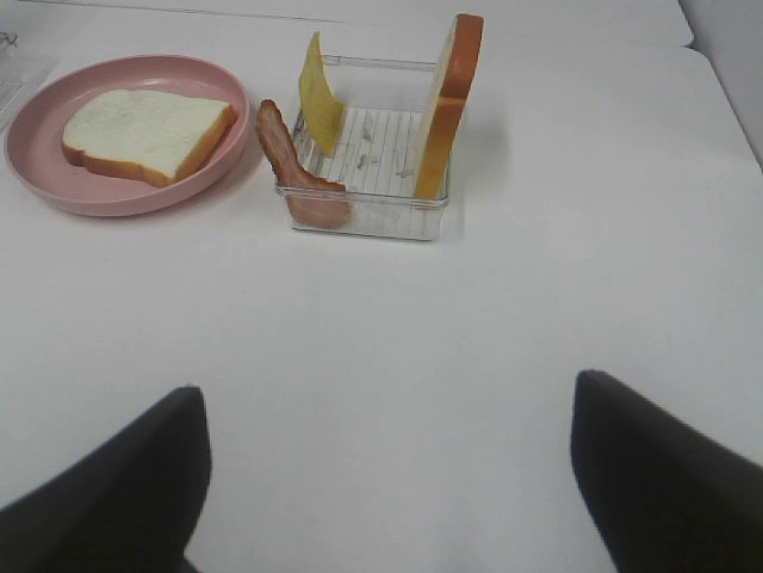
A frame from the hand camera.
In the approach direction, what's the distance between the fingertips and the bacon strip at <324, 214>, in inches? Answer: About 13.6 in.
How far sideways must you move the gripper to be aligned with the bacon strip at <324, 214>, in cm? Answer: 3.7 cm left.
